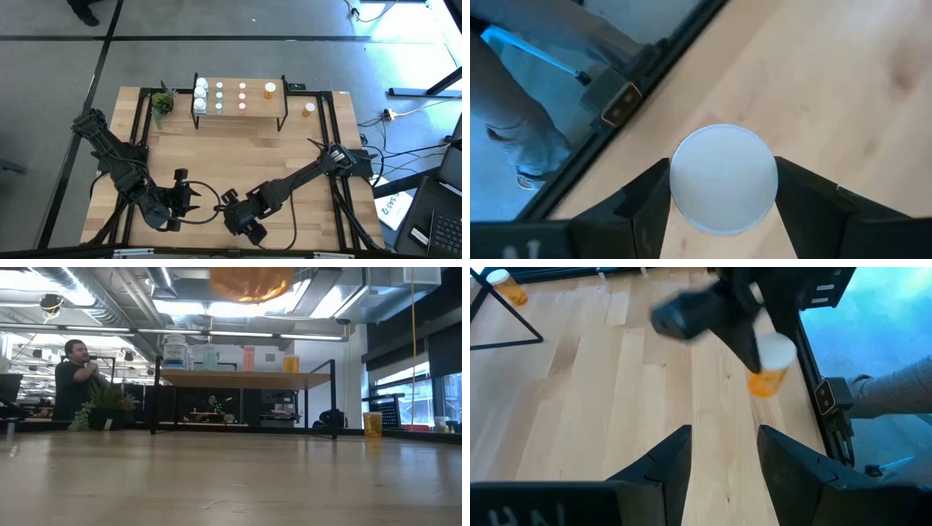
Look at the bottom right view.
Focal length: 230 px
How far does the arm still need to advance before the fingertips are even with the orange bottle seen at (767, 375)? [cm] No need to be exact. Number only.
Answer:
13
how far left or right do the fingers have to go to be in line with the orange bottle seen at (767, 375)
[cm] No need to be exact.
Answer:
right 5
